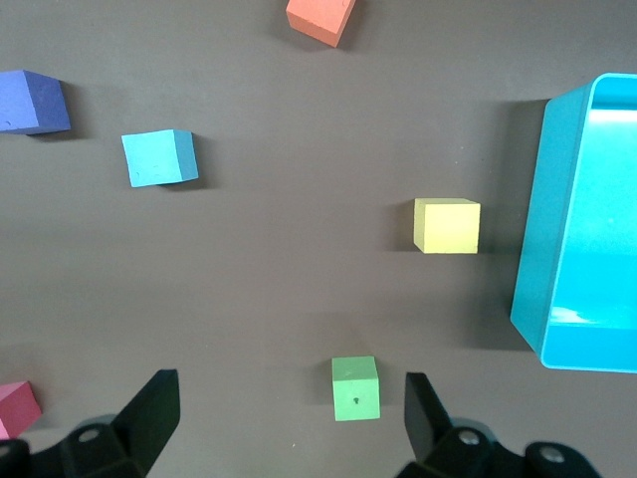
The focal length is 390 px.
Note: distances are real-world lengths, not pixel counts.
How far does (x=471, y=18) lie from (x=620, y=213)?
12.43 inches

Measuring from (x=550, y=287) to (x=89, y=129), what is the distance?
1.941 ft

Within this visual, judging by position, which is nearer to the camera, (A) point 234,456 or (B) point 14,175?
(B) point 14,175

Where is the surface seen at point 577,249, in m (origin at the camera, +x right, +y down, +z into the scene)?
(0.343, 0.012, 0.510)

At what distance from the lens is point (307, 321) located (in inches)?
21.48

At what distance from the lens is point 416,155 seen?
1.614 feet

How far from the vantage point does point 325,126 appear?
48.6cm

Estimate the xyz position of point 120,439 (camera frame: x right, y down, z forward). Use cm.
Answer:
(-5.9, 5.8, 11.2)

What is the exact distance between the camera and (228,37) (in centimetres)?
46.4

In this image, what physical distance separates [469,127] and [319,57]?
20.6 cm

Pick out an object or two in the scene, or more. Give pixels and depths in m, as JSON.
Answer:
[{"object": "red cube", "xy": [17, 407], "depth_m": 0.546}]

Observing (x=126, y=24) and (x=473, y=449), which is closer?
(x=473, y=449)

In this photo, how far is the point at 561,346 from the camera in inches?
19.02

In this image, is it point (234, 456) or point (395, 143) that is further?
point (234, 456)

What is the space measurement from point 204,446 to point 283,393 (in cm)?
15.7

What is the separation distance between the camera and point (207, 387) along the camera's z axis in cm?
57.2

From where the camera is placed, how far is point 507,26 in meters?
0.46

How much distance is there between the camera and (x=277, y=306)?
1.775ft
